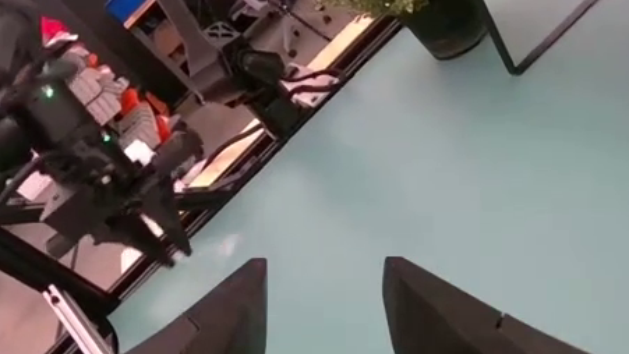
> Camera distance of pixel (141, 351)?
6.0 cm or so.
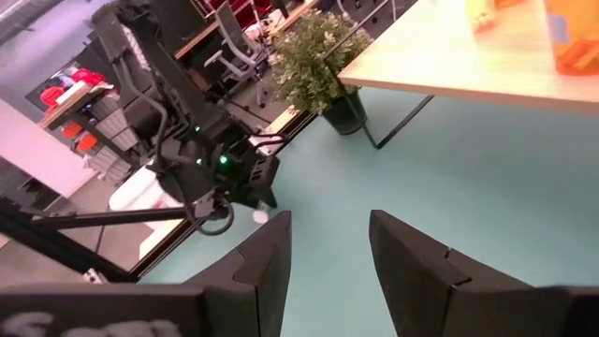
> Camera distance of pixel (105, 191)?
436.2 cm or so.
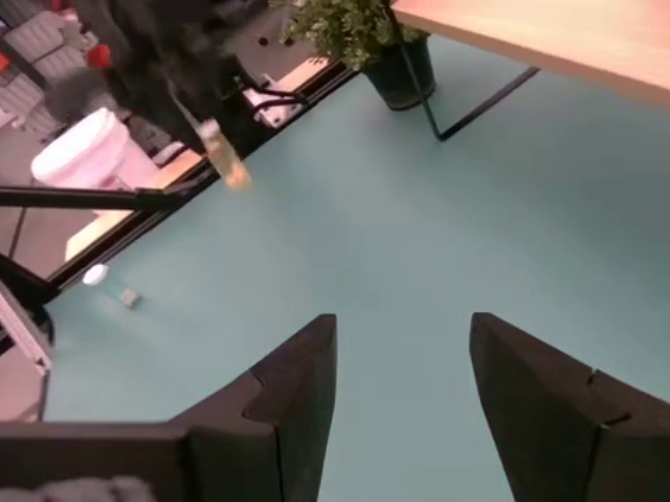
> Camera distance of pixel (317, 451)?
8.3 cm or so.
